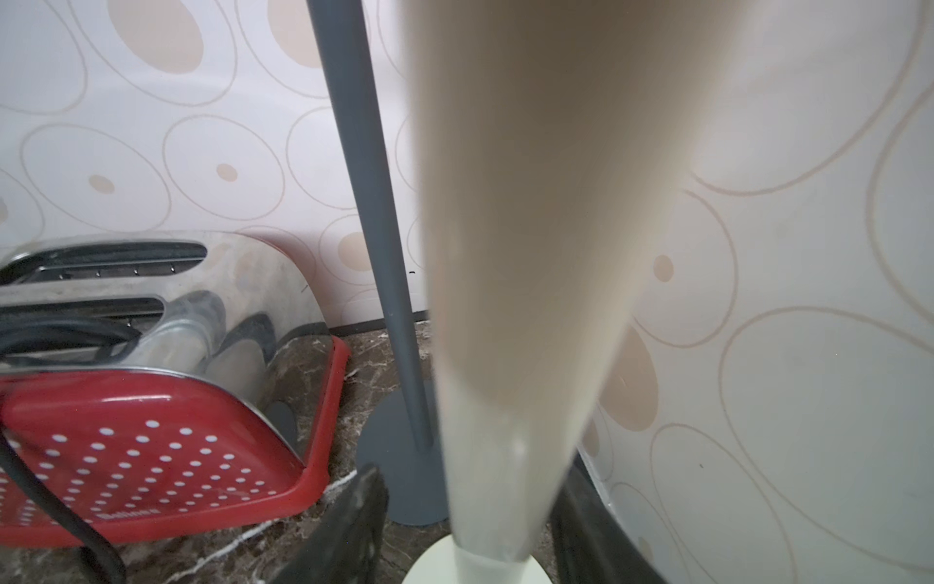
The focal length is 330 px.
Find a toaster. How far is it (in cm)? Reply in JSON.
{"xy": [157, 331], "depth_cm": 20.4}
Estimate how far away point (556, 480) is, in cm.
8.2
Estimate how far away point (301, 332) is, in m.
0.303
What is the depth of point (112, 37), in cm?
25.7
